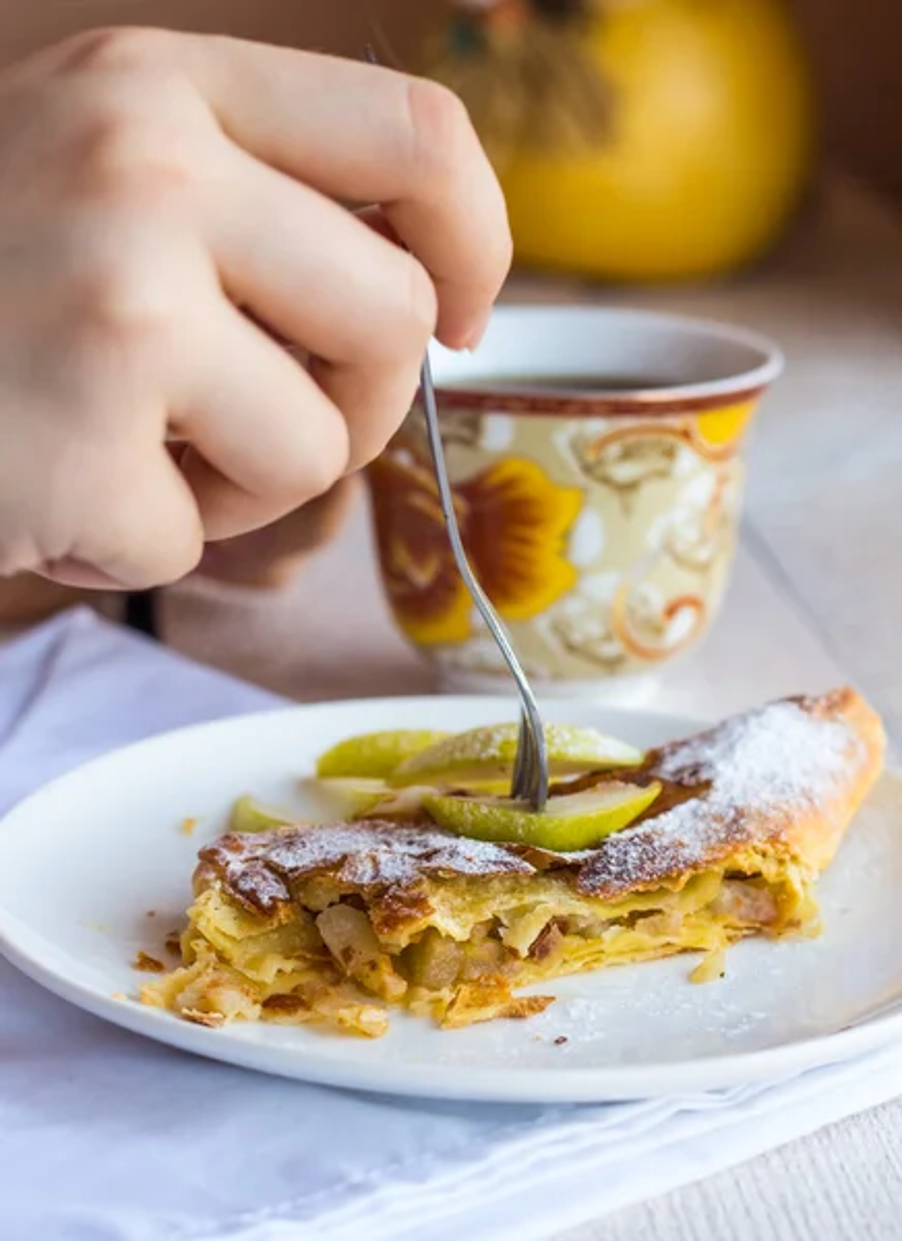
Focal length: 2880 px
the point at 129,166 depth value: 393 mm
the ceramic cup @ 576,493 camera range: 626 mm
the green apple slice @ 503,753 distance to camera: 541 mm
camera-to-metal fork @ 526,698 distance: 524 mm
